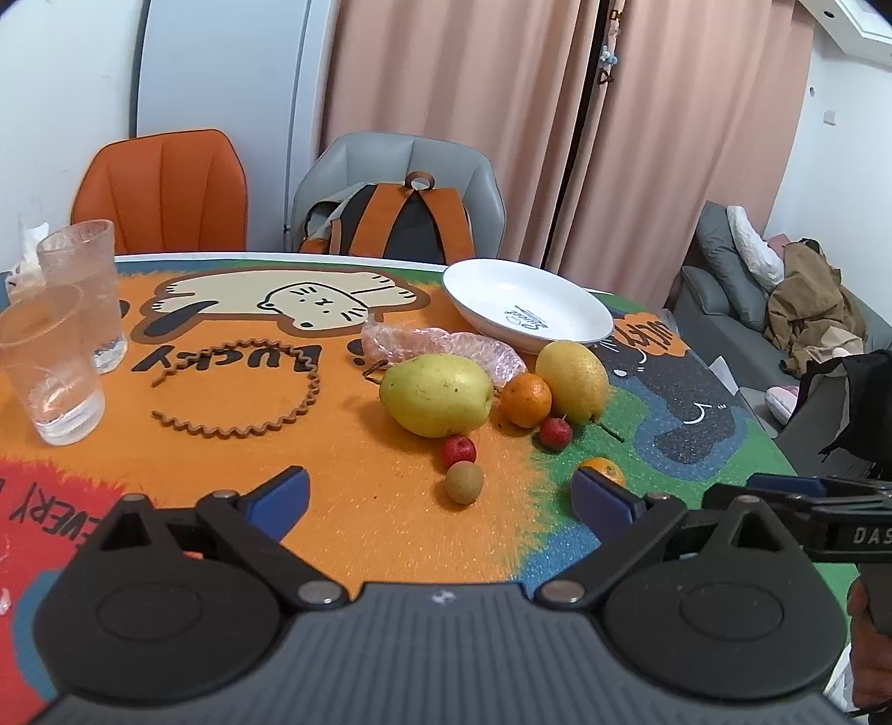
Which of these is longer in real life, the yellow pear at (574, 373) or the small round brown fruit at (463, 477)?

yellow pear

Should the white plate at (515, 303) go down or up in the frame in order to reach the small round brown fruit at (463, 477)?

down

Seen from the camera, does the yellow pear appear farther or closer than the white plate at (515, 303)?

closer

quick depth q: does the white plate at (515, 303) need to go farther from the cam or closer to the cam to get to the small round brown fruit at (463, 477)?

closer

